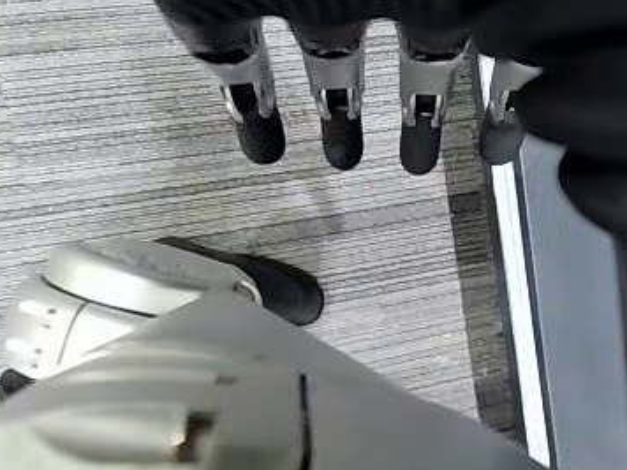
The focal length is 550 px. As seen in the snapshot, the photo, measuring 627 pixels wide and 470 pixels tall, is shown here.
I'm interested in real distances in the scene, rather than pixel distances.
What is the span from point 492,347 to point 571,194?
0.588 metres

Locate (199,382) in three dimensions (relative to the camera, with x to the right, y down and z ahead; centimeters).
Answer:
(-1.8, 2.4, 9.3)

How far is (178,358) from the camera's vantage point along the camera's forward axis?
0.109 m

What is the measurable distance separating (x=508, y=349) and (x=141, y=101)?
1.534 ft

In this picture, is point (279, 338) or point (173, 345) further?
point (279, 338)

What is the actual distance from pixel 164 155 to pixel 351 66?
0.452 meters

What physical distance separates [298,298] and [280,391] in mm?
482

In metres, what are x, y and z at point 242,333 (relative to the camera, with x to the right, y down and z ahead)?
(-0.017, 0.025, 0.143)

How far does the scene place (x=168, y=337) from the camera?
0.131 meters

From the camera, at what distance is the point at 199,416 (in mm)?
84

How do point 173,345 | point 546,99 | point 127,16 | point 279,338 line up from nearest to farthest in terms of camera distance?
point 546,99 < point 173,345 < point 279,338 < point 127,16

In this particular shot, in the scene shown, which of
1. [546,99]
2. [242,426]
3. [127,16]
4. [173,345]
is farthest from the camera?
[127,16]

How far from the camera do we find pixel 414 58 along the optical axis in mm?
146

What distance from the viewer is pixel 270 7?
0.101 metres

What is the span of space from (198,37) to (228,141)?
46.8 centimetres

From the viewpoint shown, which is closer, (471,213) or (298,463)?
(298,463)

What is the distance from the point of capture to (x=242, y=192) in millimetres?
591

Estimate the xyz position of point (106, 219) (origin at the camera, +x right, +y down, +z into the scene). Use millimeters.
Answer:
(-199, -15, 593)

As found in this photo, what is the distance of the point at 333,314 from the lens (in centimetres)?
60.3

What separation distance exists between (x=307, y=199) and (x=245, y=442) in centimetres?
51.8

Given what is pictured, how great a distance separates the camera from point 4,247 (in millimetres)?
595

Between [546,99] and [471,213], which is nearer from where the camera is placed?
[546,99]

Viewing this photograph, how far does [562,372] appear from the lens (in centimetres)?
45.5
